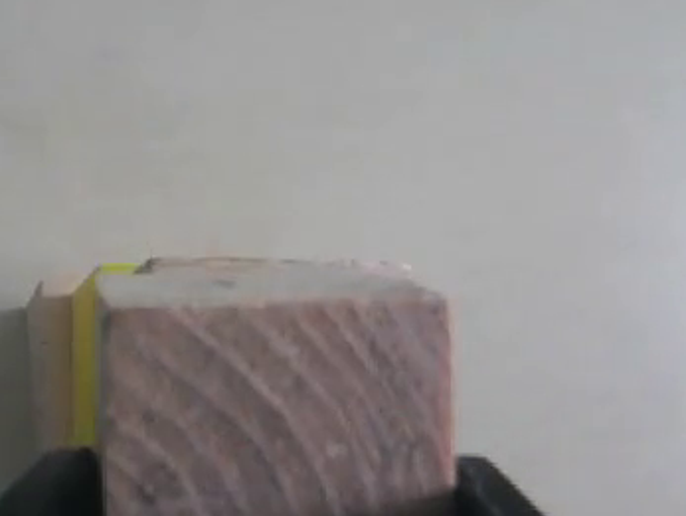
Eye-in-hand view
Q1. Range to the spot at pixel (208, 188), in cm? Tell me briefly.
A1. Seen from the camera, the spot at pixel (208, 188) lies at a depth of 36.5 cm.

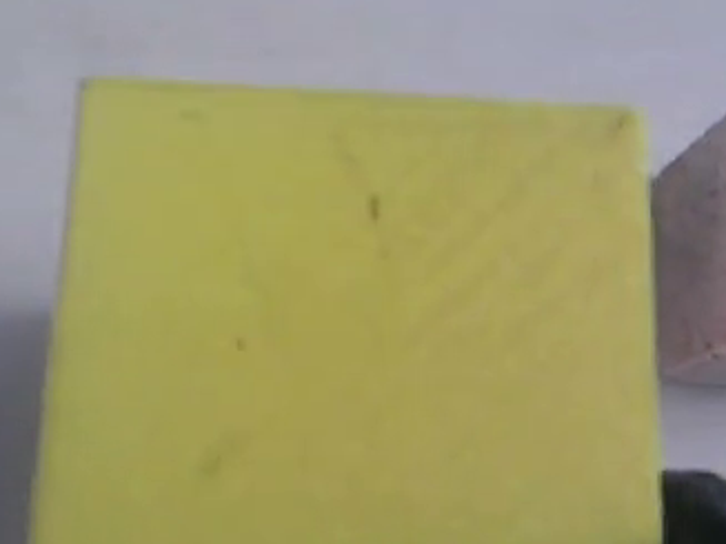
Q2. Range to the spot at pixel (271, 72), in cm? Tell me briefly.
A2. Seen from the camera, the spot at pixel (271, 72) lies at a depth of 26.1 cm.

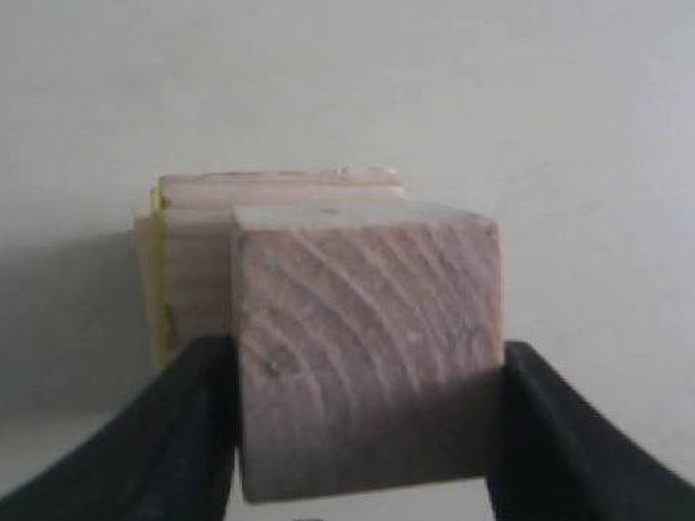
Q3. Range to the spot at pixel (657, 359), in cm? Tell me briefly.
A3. Seen from the camera, the spot at pixel (657, 359) lies at a depth of 37.6 cm.

